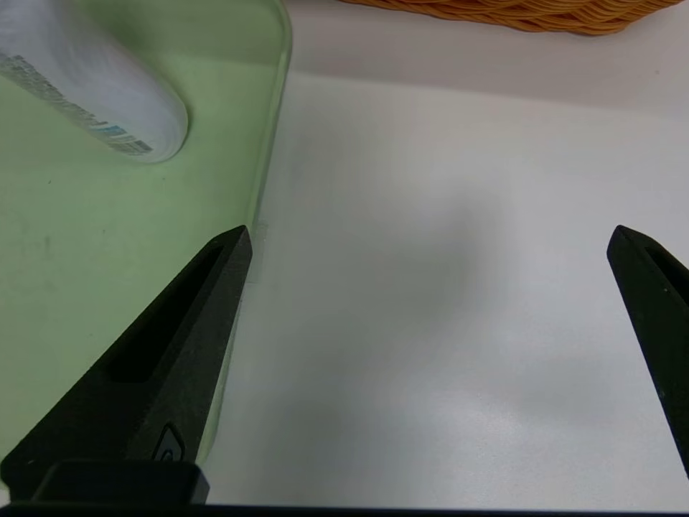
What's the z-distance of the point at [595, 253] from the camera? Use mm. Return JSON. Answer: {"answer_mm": 219}
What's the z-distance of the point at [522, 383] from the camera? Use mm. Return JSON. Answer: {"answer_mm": 213}
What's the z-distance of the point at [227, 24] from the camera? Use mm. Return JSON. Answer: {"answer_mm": 262}
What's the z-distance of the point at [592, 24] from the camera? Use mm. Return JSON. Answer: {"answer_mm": 223}
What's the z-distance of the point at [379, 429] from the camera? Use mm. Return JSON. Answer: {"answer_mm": 218}
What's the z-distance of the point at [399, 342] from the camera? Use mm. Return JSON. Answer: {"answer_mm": 224}
